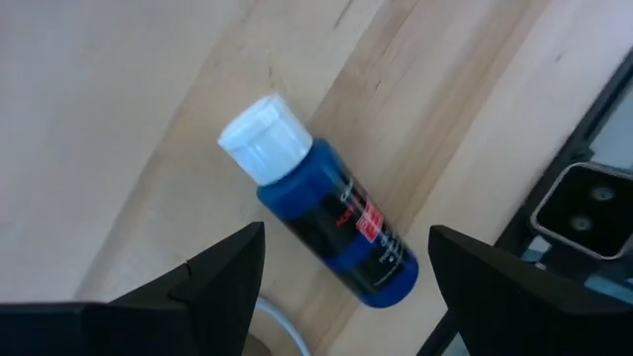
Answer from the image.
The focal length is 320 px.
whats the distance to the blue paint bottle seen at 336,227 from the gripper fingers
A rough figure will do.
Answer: 1 cm
